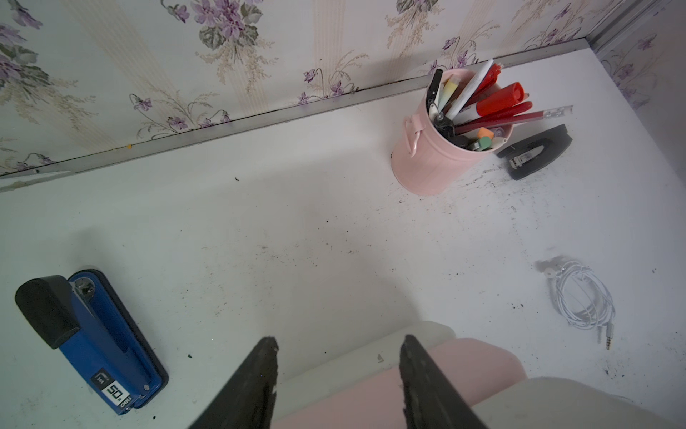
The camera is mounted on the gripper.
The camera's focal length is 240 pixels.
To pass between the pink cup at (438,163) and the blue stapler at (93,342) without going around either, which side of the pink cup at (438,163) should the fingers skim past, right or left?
left
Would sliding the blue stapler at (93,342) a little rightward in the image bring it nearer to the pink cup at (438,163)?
yes
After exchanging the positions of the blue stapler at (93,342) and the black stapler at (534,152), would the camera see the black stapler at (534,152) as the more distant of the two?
no
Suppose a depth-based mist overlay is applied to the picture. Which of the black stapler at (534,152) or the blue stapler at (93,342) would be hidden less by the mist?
the blue stapler
